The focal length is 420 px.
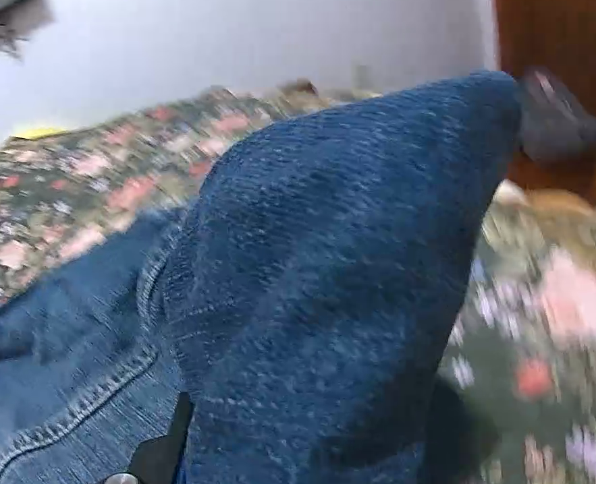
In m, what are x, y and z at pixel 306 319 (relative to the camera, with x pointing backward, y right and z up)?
(-0.067, 0.001, -0.013)

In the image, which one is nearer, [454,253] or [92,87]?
[454,253]

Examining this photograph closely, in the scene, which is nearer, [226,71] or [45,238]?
[45,238]

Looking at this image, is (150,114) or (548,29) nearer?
(150,114)

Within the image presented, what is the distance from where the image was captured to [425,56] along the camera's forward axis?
181.5cm

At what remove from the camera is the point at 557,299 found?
7.98 inches

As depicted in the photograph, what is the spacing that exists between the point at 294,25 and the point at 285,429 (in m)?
1.65

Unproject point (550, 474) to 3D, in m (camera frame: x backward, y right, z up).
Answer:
(-0.137, 0.116, -0.095)

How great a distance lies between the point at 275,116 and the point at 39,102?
3.570ft

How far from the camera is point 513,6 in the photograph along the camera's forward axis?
63.11 inches

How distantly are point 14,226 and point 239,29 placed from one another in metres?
1.19

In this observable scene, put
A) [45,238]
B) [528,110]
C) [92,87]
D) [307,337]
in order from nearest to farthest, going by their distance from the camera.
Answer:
[307,337] → [45,238] → [92,87] → [528,110]

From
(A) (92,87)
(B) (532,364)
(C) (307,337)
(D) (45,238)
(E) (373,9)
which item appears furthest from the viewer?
(E) (373,9)

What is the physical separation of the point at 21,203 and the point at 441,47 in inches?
77.62

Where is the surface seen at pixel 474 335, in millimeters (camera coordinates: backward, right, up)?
(-209, 98, -48)

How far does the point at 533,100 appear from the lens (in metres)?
1.37

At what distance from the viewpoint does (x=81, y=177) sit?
54.6 cm

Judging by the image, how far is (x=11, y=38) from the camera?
0.98 metres

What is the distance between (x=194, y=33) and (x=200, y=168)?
115.2 centimetres

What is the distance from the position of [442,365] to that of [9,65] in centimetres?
144.4

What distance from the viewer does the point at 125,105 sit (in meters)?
1.30

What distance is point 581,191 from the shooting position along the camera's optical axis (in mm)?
1213

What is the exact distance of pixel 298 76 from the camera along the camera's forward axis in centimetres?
157.5
